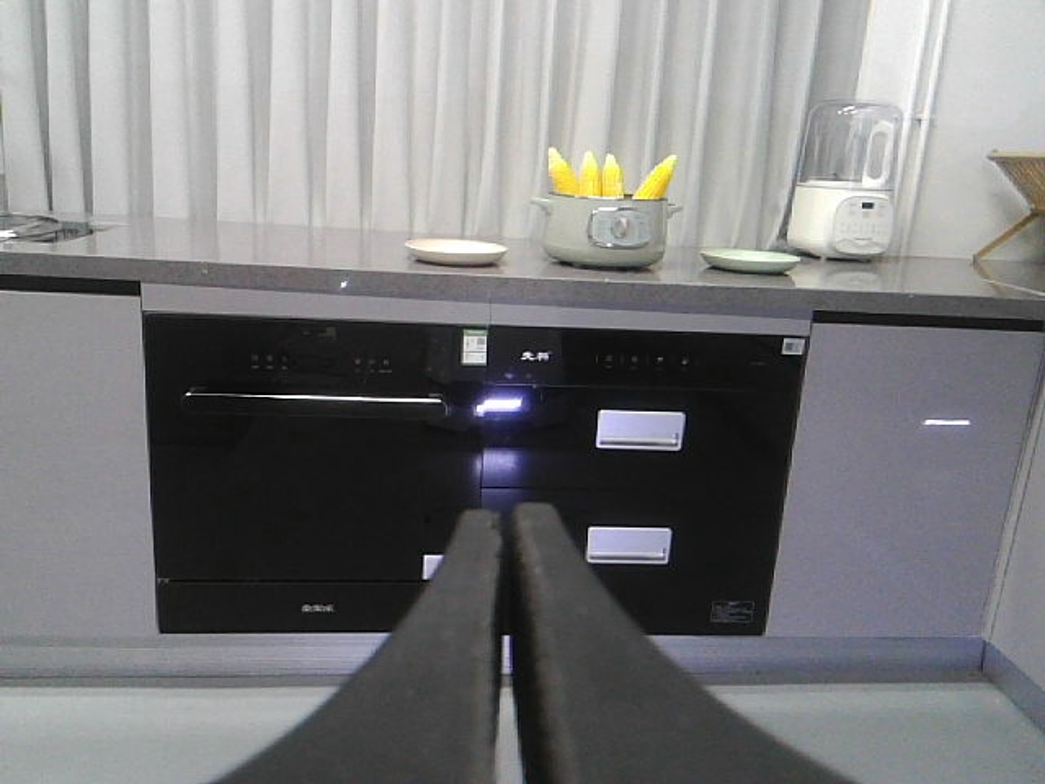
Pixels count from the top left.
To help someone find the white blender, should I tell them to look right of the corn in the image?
yes
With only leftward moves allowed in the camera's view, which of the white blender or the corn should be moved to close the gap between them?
the white blender
